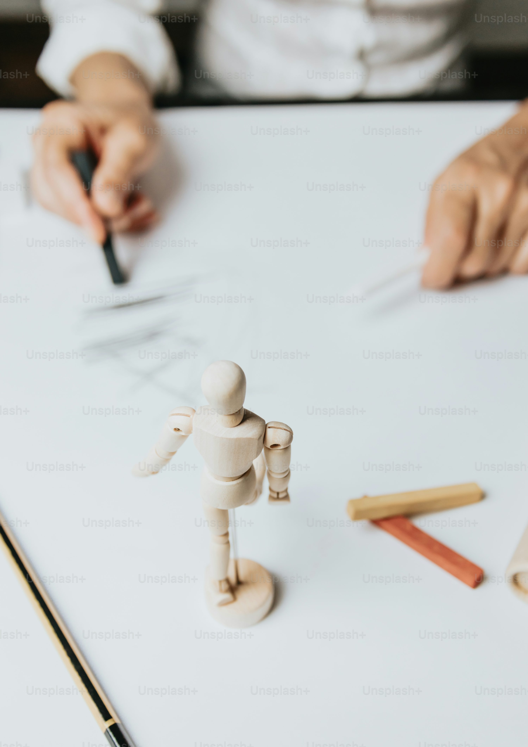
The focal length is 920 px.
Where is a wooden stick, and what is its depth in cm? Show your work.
Pixel: (414, 502)
Edges: (347, 509), (483, 491)
Apparent size = sqrt((483 - 347)^2 + (509 - 491)^2) = 137 px
Real size: about 6.8 cm
Depth = focal length * real size / apparent size = 920 * 6.8 / 137 = 45.7 cm
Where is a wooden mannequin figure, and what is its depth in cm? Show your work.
Pixel: (228, 484)
Edges: (217, 361), (241, 625)
Apparent size = sqrt((241 - 217)^2 + (625 - 361)^2) = 265 px
Real size: about 11.2 cm
Depth = focal length * real size / apparent size = 920 * 11.2 / 265 = 38.9 cm
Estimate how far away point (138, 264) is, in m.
0.577
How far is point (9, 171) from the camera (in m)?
0.629
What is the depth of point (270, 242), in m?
0.589
